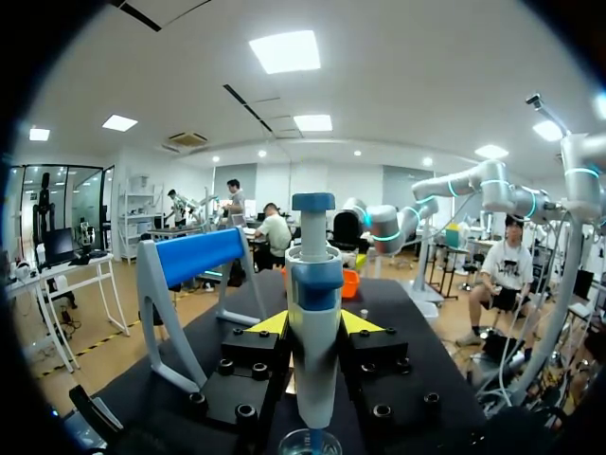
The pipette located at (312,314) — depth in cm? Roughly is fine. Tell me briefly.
The depth is 8 cm.
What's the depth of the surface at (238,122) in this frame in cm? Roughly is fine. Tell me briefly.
It's roughly 295 cm from the lens.
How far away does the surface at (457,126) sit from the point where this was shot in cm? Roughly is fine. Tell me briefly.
I'd say 229 cm.
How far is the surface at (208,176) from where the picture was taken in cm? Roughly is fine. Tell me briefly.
The depth is 583 cm.
